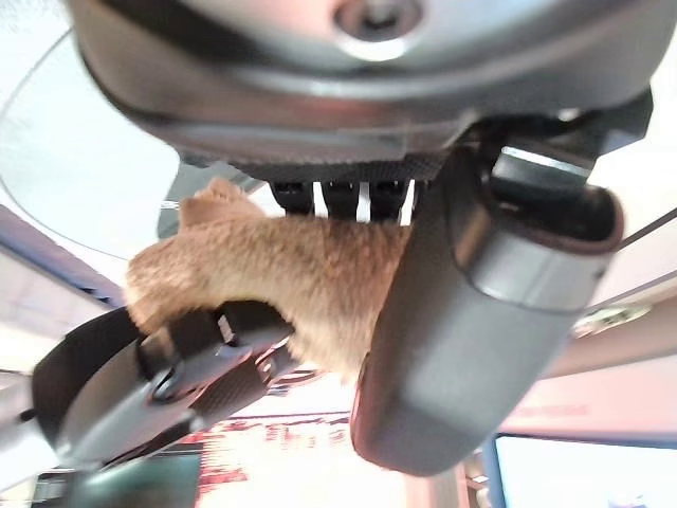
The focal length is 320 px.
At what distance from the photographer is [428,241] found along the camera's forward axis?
0.224 feet

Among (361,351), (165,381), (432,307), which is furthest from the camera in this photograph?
(165,381)

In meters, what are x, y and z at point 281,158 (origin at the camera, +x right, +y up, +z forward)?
(-0.015, 0.023, 0.067)

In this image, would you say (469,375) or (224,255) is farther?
(224,255)

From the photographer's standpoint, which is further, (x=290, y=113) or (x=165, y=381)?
(x=165, y=381)

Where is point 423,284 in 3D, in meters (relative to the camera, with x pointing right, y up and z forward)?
(0.015, -0.004, 0.070)

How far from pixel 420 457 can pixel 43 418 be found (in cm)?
26.3

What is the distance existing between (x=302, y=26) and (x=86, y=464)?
0.910 feet

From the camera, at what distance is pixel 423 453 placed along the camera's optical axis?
97 mm

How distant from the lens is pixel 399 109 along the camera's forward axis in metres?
0.055

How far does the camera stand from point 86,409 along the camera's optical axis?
204mm

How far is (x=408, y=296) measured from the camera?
0.248 feet

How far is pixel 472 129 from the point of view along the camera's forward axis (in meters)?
0.061

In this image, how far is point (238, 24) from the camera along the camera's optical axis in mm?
43

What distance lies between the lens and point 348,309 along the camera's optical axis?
0.129 metres

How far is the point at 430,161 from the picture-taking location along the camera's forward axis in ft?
0.256

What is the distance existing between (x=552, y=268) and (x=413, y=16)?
0.044 metres

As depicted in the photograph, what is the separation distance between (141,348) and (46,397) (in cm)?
10.9

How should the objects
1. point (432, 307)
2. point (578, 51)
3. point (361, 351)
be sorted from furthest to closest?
point (361, 351) > point (432, 307) > point (578, 51)

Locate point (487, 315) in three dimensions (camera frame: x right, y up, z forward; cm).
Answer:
(2.6, -1.0, 6.2)

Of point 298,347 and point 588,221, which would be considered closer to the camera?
point 588,221

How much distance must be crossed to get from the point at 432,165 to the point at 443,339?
0.042 meters
